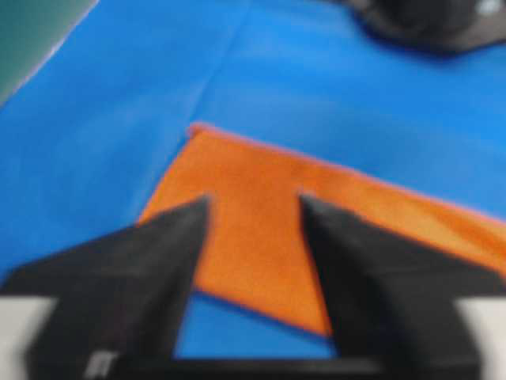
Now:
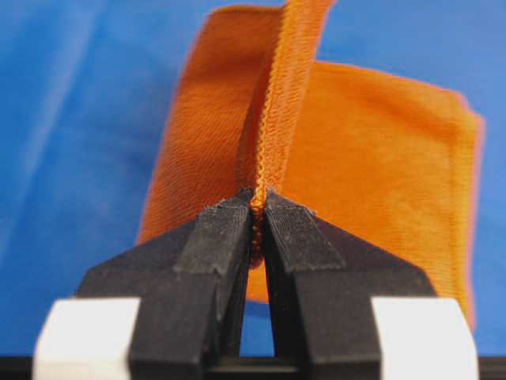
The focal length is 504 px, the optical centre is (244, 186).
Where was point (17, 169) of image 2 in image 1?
[117, 229]
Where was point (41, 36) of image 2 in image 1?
[144, 143]
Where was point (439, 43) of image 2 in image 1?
[423, 190]
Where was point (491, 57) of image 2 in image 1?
[459, 204]
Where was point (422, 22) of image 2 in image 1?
[412, 175]
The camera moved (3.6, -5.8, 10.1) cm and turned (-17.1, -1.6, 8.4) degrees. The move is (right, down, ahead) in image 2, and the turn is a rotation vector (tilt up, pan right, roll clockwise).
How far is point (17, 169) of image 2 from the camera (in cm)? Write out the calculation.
Same point in image 1: (117, 229)
Lens distortion: small
Corrected for the turn = (117, 229) rotated by (17.1, 1.6, -8.4) degrees = (127, 95)
Shift in x = 127 − 17 = 110 px
Pixels from centre = 127 − 244 = -117 px
Depth = (focal length × move right − pixels from centre × move ahead) / shift = (504 × 3.6 − (-117) × 10.1) / 110 = (1814.4 − (-1181.7)) / 110 = 2996.1 / 110 = 27.2 cm
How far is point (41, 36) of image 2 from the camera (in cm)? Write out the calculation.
Same point in image 1: (144, 143)
Lens distortion: small
Corrected for the turn = (144, 143) rotated by (17.1, 1.6, -8.4) degrees = (135, 0)
Shift in x = 135 − 41 = 94 px
Pixels from centre = 135 − 244 = -109 px
Depth = (focal length × move right − pixels from centre × move ahead) / shift = (504 × 3.6 − (-109) × 10.1) / 94 = (1814.4 − (-1100.9)) / 94 = 2915.3 / 94 = 31.0 cm
